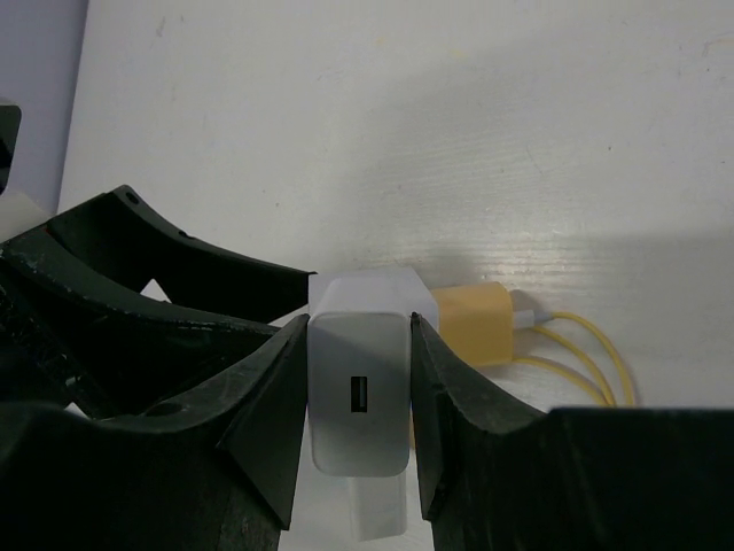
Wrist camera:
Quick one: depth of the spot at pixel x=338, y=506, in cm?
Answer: 31
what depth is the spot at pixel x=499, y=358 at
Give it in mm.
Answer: 238
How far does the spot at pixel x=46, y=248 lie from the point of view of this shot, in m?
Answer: 0.16
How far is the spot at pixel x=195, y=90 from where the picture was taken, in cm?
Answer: 48
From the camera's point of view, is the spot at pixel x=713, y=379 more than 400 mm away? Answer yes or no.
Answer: no
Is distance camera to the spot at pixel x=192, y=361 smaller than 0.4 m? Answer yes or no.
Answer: yes
